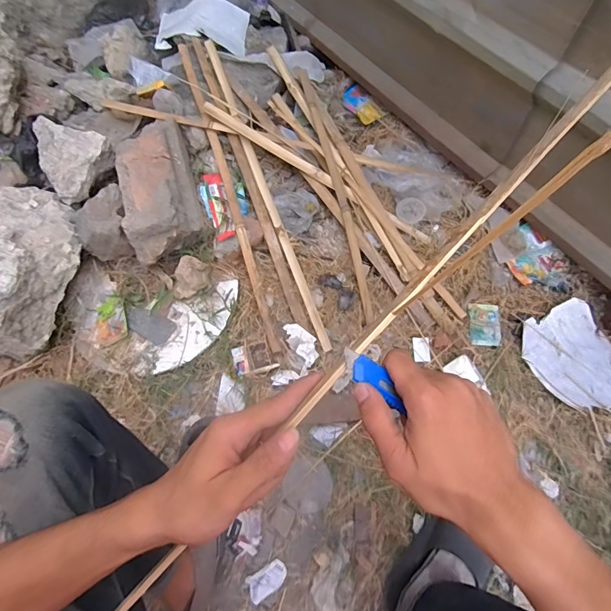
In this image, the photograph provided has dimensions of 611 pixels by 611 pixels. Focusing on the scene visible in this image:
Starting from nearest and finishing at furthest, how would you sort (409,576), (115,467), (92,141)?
(115,467) < (409,576) < (92,141)

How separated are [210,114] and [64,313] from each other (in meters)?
0.59

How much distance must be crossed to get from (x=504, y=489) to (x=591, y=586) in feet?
0.20

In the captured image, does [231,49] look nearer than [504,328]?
No

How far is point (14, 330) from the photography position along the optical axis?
0.72 meters

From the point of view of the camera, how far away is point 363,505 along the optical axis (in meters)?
0.76

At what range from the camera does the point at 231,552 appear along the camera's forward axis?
75.0 cm

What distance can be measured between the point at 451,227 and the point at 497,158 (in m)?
0.19

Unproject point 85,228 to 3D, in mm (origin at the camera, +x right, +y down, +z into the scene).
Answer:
(-463, -168, 822)

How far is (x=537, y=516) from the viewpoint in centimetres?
26.6

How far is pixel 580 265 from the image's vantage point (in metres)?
0.91

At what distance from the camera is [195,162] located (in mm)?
987

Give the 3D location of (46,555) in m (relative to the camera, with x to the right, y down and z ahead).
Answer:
(-0.186, 0.177, 0.299)

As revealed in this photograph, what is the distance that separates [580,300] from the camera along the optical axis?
862 mm

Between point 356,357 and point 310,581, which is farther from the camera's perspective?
point 310,581

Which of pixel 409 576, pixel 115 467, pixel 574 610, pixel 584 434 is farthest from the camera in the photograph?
pixel 584 434

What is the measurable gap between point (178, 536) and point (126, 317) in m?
0.67

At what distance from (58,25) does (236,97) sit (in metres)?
0.61

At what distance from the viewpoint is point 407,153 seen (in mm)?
1019

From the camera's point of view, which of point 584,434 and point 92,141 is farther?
point 92,141

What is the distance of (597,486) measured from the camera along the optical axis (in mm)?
754

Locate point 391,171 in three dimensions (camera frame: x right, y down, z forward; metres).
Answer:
(0.221, -0.348, 0.980)

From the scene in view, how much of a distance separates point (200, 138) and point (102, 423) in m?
0.78
